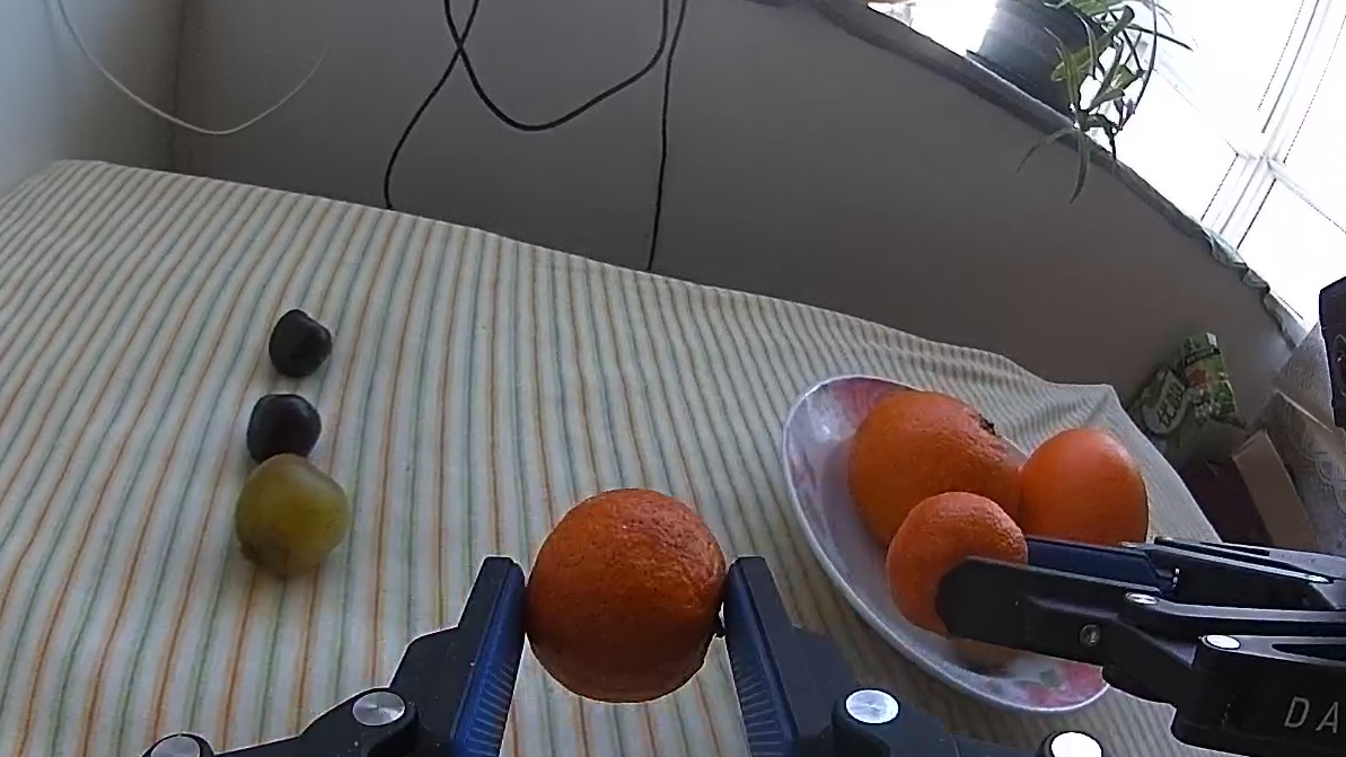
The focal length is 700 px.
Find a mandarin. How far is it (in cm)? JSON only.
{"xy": [623, 552], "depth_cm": 10.9}
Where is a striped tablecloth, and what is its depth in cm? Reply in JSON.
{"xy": [76, 665], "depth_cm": 12.7}
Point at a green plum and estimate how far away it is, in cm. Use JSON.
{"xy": [291, 515], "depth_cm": 16.9}
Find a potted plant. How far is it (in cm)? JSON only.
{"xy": [1078, 21], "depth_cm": 45.4}
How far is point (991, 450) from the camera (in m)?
0.234
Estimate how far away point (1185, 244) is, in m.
0.637
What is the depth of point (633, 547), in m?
0.110
